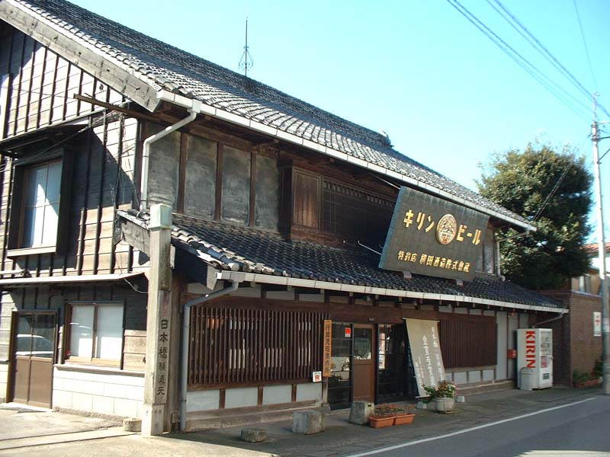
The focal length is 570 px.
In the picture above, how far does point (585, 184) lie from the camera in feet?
83.0

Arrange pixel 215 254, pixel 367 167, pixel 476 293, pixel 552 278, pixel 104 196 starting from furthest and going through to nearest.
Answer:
1. pixel 552 278
2. pixel 476 293
3. pixel 367 167
4. pixel 104 196
5. pixel 215 254

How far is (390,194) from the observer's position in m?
17.0

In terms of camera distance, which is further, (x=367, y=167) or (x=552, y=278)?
(x=552, y=278)

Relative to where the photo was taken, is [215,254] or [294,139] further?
[294,139]

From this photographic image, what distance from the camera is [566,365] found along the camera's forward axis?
2252 centimetres

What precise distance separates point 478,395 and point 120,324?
40.0 ft

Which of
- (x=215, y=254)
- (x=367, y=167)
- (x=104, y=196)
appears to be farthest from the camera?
(x=367, y=167)

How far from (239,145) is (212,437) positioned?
6184mm

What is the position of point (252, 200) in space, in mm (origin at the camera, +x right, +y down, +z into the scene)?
(-1196, -628, 12891)

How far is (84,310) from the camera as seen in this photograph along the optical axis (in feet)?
38.9

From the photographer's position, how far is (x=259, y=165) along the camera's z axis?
13.2 meters

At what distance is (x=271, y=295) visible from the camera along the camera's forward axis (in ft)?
38.8

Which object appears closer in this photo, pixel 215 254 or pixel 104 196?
pixel 215 254

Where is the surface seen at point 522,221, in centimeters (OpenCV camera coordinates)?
(805, -27, 2112)

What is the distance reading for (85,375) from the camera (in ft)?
37.0

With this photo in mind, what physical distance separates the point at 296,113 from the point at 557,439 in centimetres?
1109

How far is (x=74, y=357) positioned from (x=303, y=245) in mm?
5525

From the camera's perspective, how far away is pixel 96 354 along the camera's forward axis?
11.3 meters

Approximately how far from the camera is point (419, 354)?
15.7 meters

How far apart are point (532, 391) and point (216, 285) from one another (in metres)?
14.7

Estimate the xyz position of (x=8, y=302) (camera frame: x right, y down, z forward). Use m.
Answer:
(-7.13, 1.78, 13.71)

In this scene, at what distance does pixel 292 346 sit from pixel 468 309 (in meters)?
8.58
